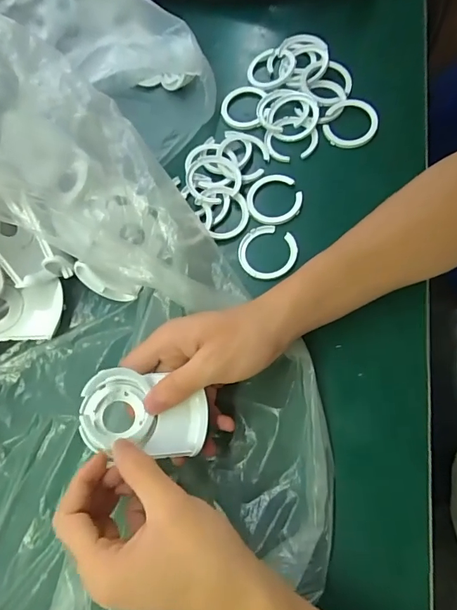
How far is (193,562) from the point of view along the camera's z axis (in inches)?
9.37

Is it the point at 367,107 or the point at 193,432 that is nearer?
the point at 193,432

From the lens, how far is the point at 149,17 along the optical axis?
463 millimetres

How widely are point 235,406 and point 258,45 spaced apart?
39.8 centimetres

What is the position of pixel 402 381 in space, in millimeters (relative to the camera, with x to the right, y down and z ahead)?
(135, 59, 342)

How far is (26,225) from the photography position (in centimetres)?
36.6

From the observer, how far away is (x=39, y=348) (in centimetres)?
39.6

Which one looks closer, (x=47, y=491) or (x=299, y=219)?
(x=47, y=491)

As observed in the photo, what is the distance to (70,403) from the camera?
377 mm

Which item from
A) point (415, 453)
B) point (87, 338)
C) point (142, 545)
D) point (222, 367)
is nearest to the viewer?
point (142, 545)

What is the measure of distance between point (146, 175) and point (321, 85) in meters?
0.207

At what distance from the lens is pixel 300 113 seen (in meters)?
0.441

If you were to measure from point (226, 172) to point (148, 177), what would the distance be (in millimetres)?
79

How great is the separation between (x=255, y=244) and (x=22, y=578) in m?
0.320

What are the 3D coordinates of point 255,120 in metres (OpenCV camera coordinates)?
(0.027, -0.185, 0.444)

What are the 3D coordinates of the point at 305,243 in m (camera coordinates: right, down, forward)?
(0.069, -0.055, 0.394)

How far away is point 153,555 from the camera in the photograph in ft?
0.785

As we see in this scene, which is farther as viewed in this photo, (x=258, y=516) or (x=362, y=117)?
(x=362, y=117)

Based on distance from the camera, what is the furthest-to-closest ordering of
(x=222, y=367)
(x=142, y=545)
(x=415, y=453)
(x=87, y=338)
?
1. (x=87, y=338)
2. (x=415, y=453)
3. (x=222, y=367)
4. (x=142, y=545)

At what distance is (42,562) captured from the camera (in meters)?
0.335

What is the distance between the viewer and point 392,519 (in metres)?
0.322

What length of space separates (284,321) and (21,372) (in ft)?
0.795

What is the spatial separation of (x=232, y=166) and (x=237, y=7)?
246 mm
